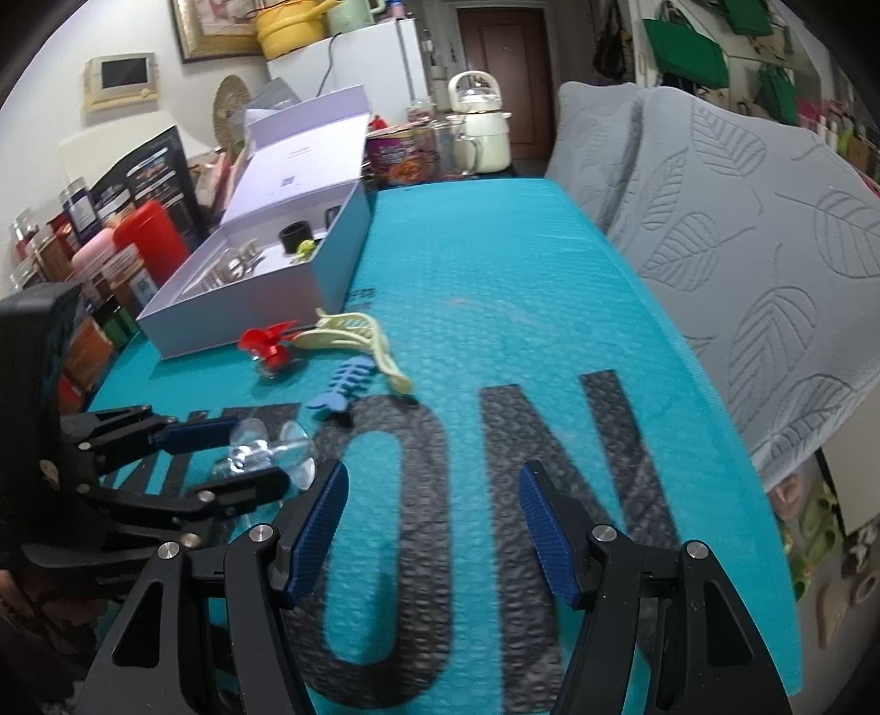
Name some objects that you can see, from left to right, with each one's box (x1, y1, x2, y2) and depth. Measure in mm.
white cardboard box: [138, 86, 371, 358], 404 mm
blue fishbone hair clip: [306, 355, 376, 413], 213 mm
white electric kettle: [448, 70, 512, 173], 424 mm

